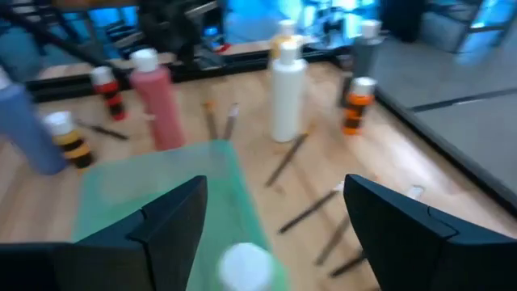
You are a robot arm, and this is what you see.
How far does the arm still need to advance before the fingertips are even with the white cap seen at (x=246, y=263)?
12 millimeters

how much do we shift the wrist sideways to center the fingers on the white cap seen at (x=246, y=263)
16 millimeters to the left

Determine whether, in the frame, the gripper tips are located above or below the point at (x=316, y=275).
above

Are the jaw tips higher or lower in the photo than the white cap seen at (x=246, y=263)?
higher

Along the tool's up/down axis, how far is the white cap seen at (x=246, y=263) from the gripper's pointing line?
52 millimeters down

